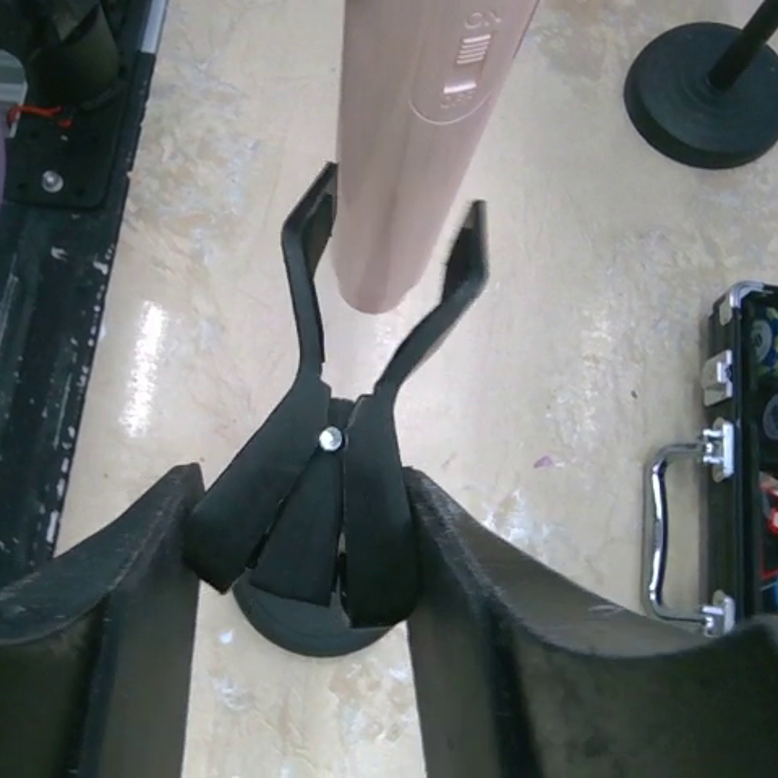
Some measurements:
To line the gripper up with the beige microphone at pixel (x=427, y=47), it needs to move 0.02 m to the right.
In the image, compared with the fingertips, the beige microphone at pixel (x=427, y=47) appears higher.
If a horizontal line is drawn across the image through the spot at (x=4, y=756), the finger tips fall above it.
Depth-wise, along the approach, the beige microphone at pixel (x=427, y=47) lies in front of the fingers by 0.04 m.
